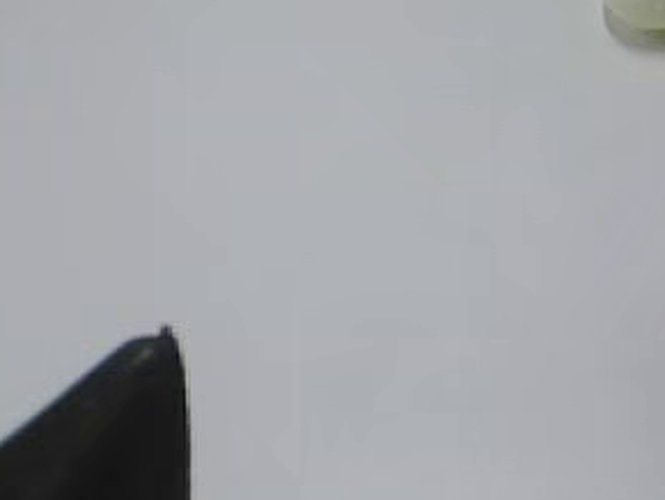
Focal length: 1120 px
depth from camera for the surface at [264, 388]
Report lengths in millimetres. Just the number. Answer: 415
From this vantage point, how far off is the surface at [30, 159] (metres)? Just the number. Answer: 0.502
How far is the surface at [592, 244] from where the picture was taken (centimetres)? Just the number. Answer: 42.7
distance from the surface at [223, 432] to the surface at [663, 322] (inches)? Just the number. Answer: 6.3
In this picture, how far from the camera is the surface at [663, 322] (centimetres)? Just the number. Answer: 40.2
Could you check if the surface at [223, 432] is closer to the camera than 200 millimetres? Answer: Nope.
